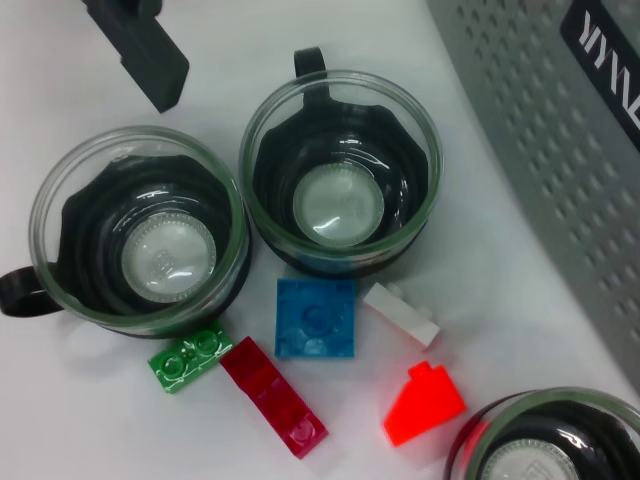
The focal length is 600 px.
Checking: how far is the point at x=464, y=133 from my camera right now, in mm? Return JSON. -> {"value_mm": 277}
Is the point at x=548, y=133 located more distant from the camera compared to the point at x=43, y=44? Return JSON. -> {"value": false}
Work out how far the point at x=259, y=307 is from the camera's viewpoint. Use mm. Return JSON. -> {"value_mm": 256}
